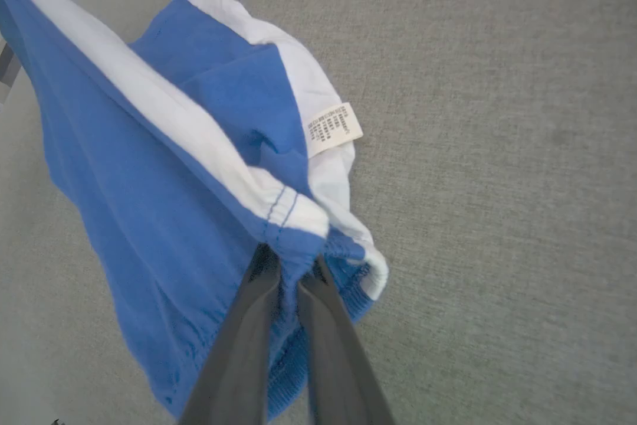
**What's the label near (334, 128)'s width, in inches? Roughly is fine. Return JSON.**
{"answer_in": 1}

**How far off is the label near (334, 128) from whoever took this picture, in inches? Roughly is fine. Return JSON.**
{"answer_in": 6}

